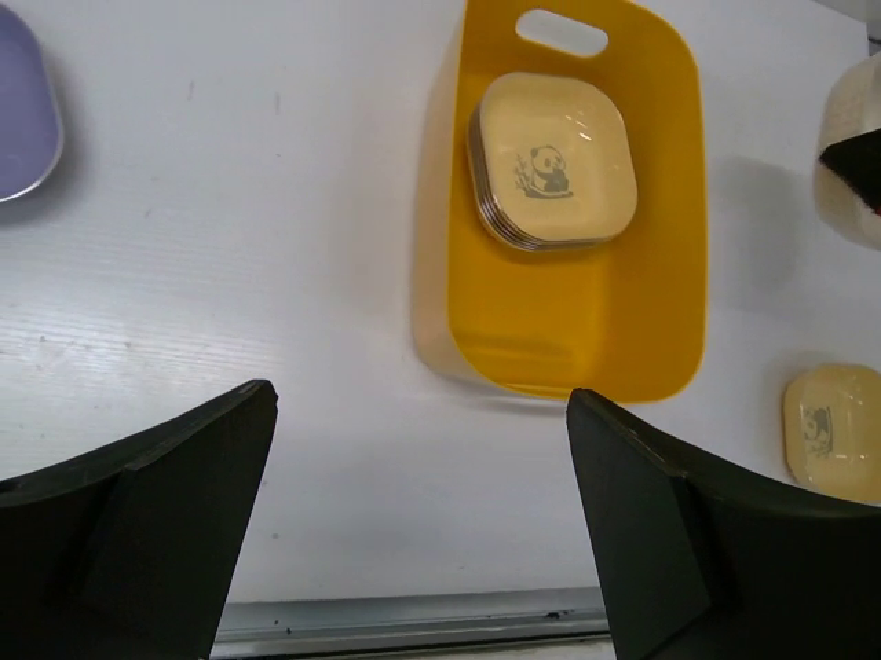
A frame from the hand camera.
The purple plate seen at <32, 136> — depth? Don't use digits.
thirty-six centimetres
Find: distance between gripper tips and the deep orange-yellow rectangular plastic bin seen at <607, 319>. Don't use digits.
thirty-eight centimetres
Should you shift left or right to be lined up with the purple plate seen at <32, 136>?
left
